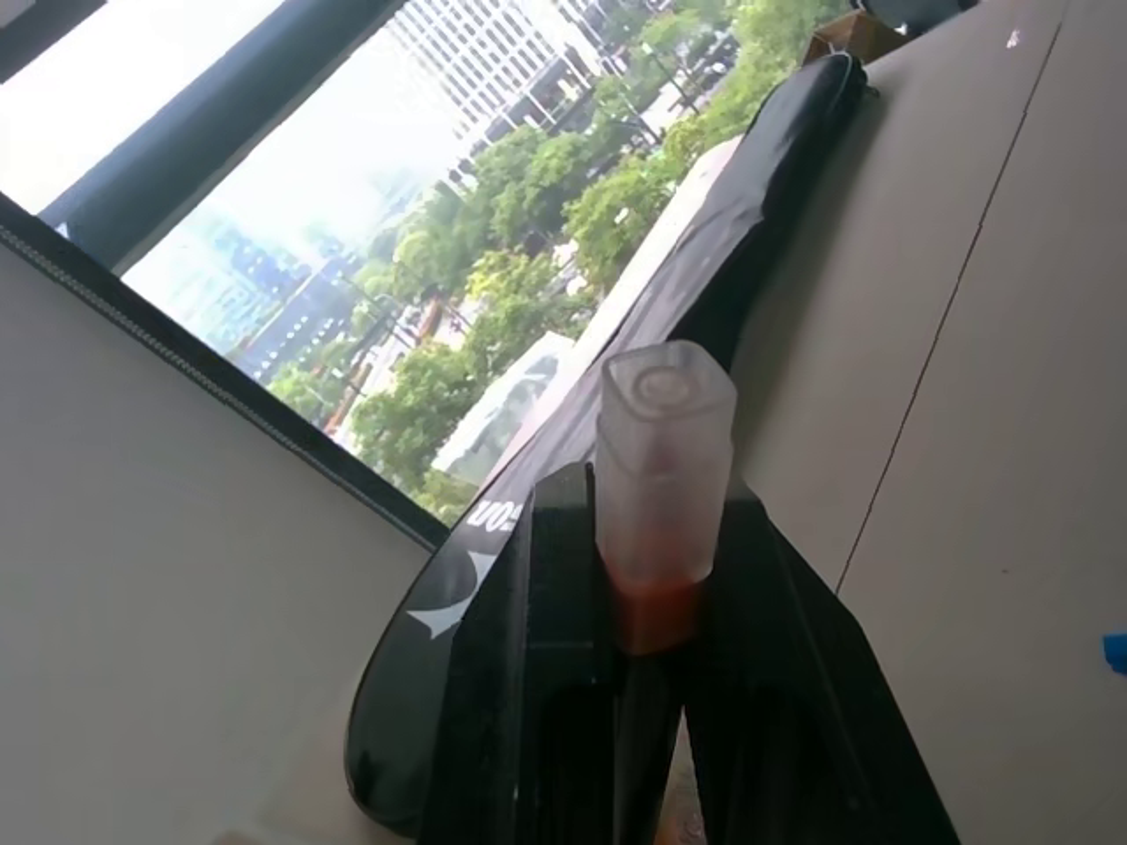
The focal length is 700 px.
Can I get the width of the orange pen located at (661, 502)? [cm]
around 1.2 centimeters
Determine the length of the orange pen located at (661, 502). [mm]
around 30 millimeters
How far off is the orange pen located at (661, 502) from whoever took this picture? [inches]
around 2.5 inches
